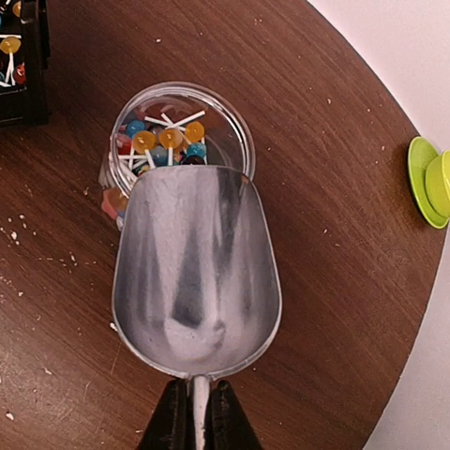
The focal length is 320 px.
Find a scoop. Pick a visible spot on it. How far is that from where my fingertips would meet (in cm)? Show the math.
Where the fingertips would meet: at (199, 393), depth ≈ 9.2 cm
Scoop: at (196, 294), depth ≈ 11.2 cm
Forward = object depth − fingertip depth = 11.2 − 9.2 = 2.0 cm
Right of the fingertips ≈ -0.1 cm
Down from the fingertips ≈ -2.9 cm
Total distance = √(forward² + right² + down²) = √(2.0² + (-0.1)² + (-2.9)²) = 3.5 cm
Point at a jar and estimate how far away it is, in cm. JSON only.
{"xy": [158, 119], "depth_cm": 20.0}
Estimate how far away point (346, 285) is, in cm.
32.6
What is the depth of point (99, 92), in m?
0.257
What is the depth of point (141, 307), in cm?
10.5
